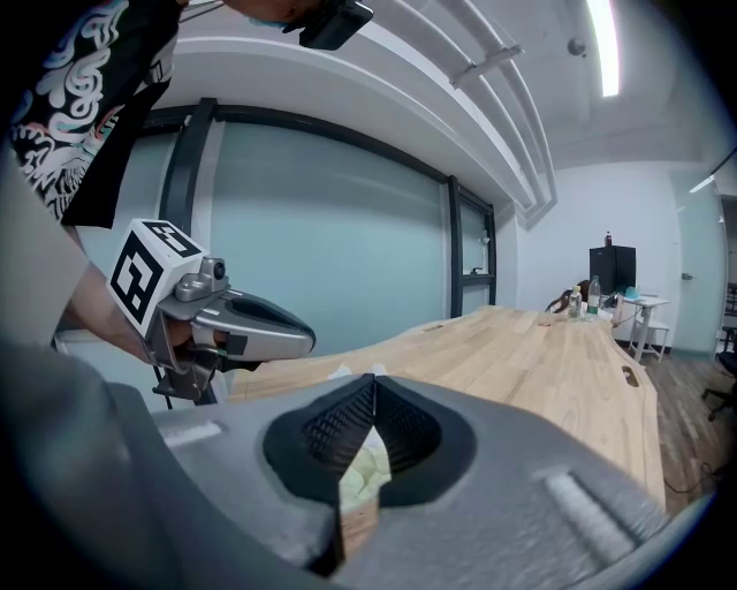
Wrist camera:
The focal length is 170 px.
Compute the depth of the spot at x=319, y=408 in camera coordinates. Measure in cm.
6.1 cm.
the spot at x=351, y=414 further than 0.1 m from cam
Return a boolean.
False
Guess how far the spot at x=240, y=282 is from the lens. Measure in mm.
646 mm.
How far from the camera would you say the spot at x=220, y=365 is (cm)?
13.2 cm.
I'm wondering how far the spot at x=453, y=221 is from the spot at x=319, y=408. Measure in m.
1.526 m.
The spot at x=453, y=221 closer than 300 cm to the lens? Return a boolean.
True
